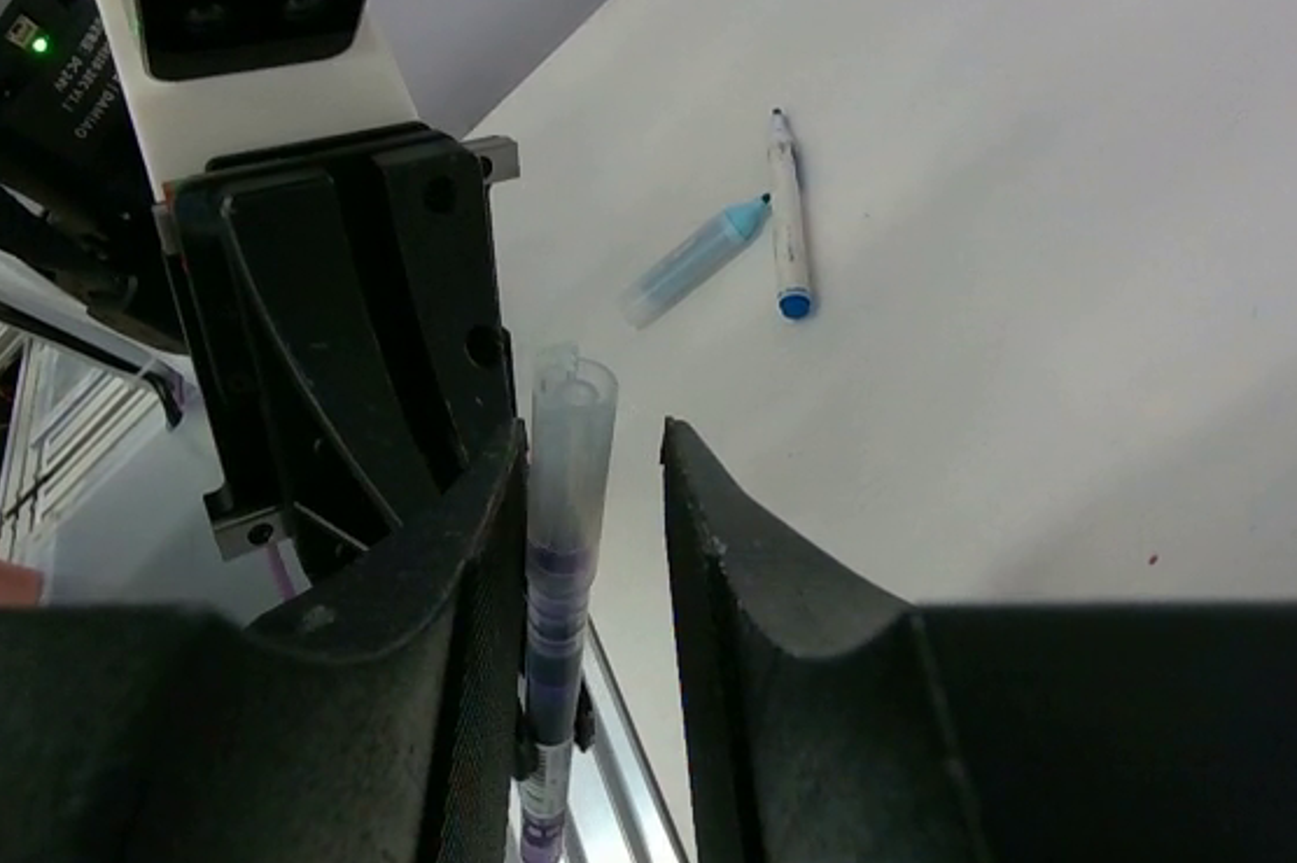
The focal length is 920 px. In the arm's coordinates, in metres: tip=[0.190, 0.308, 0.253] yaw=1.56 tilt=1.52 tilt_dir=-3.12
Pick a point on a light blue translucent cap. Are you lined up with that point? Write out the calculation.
Light blue translucent cap: at (724, 234)
Where the gripper would land if it went straight down: (1006, 729)
Offset right in the picture ≈ -0.077 m
Offset up in the picture ≈ 0.256 m
Picture right, in the arm's axes = (cos(yaw), sin(yaw)) = (cos(1.56), sin(1.56)) = (0.011, 1.000)
Picture up, in the arm's axes = (-sin(yaw), cos(yaw)) = (-1.000, 0.011)
Move = offset right × picture right + offset up × picture up = -0.077 × (0.011, 1.000) + 0.256 × (-1.000, 0.011) = (-0.257, -0.074) m
New position = tip + move = (0.190, 0.308) + (-0.257, -0.074) = (-0.067, 0.234) m
Distance to move = √((-0.257)² + (-0.074)²) = 0.267 m
Lined up (within 0.02 m)? 0.267 ≥ 0.02, so no
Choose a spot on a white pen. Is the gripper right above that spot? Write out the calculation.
White pen: at (791, 267)
Where the gripper would land if it went straight down: (1006, 729)
Offset right in the picture ≈ -0.043 m
Offset up in the picture ≈ 0.217 m
Picture right, in the arm's axes = (cos(yaw), sin(yaw)) = (cos(1.56), sin(1.56)) = (0.011, 1.000)
Picture up, in the arm's axes = (-sin(yaw), cos(yaw)) = (-1.000, 0.011)
Move = offset right × picture right + offset up × picture up = -0.043 × (0.011, 1.000) + 0.217 × (-1.000, 0.011) = (-0.217, -0.041) m
New position = tip + move = (0.190, 0.308) + (-0.217, -0.041) = (-0.027, 0.267) m
Distance to move = √((-0.217)² + (-0.041)²) = 0.221 m
Lined up (within 0.02 m)? 0.221 ≥ 0.02, so no
